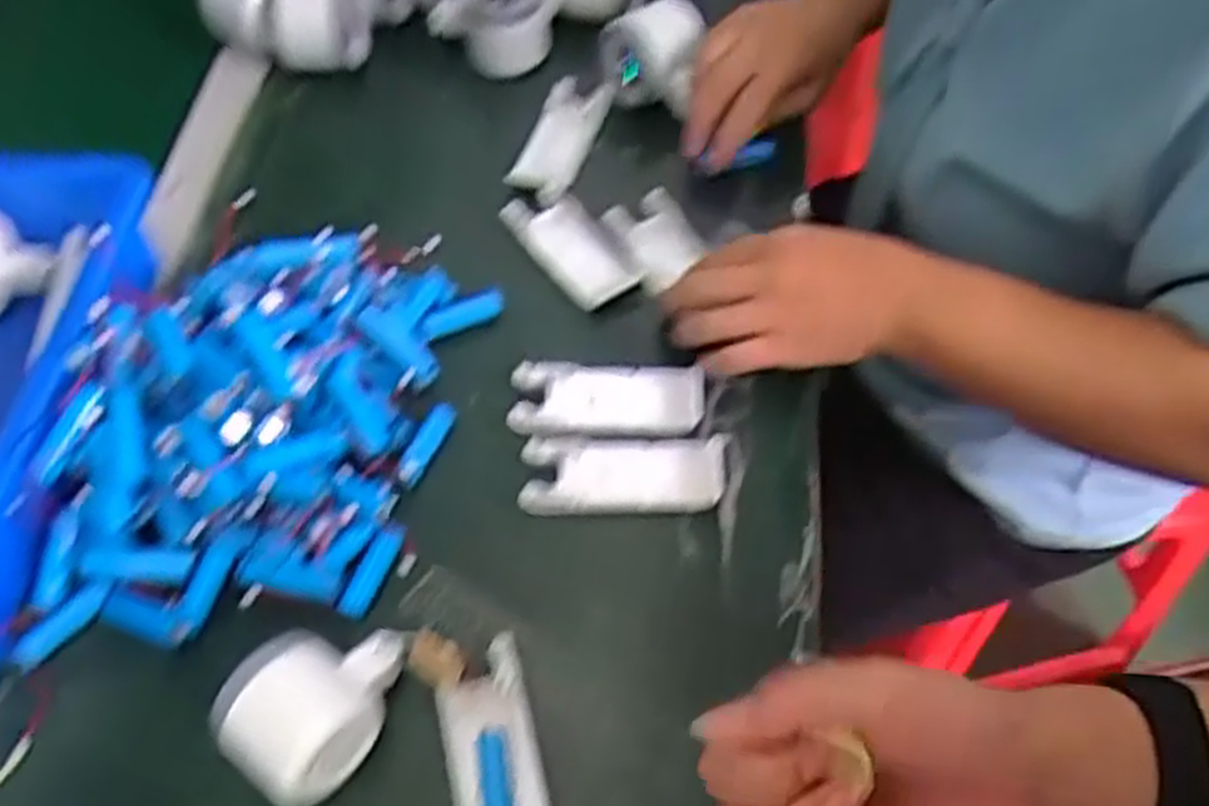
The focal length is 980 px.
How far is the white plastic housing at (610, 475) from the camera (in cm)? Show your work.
Edges: (526, 482), (727, 474)
Physical span ≈ 11.0 cm
Apparent span = sqrt((727 - 526)^2 + (482 - 474)^2) = 201 px
Depth = focal length * physical span / apparent span = 980 * 11.0 / 201 = 53.6 cm
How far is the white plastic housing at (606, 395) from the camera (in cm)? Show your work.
Edges: (513, 405), (706, 411)
Physical span ≈ 10.9 cm
Apparent span = sqrt((706 - 513)^2 + (411 - 405)^2) = 193 px
Depth = focal length * physical span / apparent span = 980 * 10.9 / 193 = 55.3 cm
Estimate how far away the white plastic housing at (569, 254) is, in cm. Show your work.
Edges: (514, 197), (605, 305)
Physical span ≈ 8.9 cm
Apparent span = sqrt((605 - 514)^2 + (305 - 197)^2) = 141 px
Depth = focal length * physical span / apparent span = 980 * 8.9 / 141 = 61.9 cm
